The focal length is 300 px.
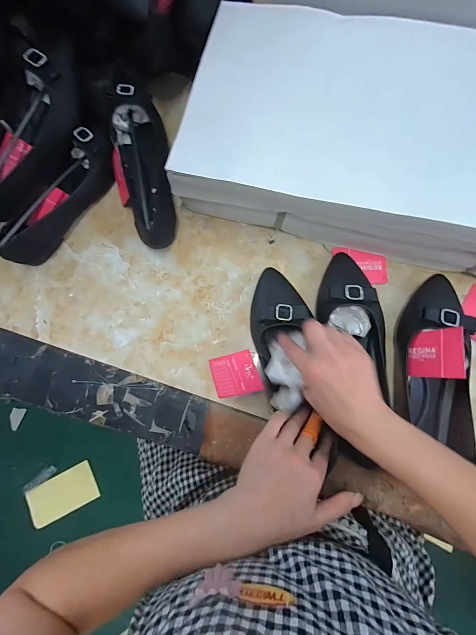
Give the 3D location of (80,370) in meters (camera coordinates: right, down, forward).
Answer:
(-0.233, 0.078, 0.441)

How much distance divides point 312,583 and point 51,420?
1284 mm

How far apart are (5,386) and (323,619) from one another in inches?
19.20

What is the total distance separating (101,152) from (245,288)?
0.307 metres

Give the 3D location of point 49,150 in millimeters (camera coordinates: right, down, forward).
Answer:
(-276, -244, 437)

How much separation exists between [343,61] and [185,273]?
0.379 meters

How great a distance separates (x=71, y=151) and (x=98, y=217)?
0.102 m

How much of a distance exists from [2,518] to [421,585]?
54.01 inches

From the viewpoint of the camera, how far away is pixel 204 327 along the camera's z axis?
0.432 metres

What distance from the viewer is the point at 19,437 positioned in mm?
1167

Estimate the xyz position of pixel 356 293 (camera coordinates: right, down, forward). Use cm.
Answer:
(14.6, -3.0, 36.8)

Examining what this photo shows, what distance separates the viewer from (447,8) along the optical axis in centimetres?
40.3

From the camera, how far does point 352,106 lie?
450 millimetres

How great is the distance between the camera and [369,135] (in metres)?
0.452

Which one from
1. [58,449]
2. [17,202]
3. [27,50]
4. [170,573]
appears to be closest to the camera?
[170,573]

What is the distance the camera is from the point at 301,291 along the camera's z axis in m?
0.428

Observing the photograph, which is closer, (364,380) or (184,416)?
(364,380)

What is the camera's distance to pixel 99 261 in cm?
46.2

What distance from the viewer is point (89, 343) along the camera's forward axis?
0.438 m

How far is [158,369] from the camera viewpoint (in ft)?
1.399

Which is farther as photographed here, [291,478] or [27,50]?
[27,50]

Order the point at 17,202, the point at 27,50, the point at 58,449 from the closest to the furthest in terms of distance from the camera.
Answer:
the point at 27,50 → the point at 17,202 → the point at 58,449

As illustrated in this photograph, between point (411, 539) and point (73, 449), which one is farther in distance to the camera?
point (73, 449)
